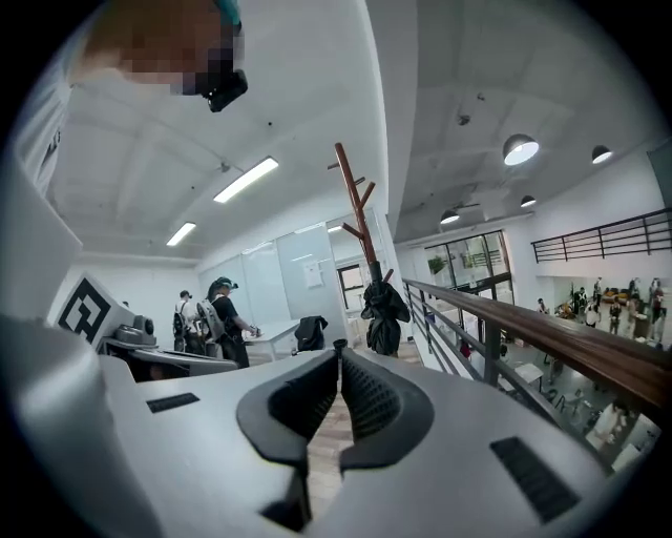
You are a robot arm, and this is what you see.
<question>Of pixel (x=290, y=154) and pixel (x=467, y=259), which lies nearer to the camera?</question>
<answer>pixel (x=290, y=154)</answer>
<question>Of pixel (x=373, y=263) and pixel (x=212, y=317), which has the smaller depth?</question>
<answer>pixel (x=373, y=263)</answer>
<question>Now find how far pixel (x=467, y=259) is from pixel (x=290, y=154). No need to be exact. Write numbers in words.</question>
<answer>six hundred four centimetres</answer>
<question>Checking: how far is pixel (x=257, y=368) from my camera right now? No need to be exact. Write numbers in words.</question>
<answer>eight centimetres</answer>
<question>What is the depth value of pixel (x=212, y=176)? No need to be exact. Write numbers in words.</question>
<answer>two hundred twenty-four centimetres</answer>
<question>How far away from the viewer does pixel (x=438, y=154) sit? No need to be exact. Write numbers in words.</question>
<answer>two hundred fifty centimetres</answer>
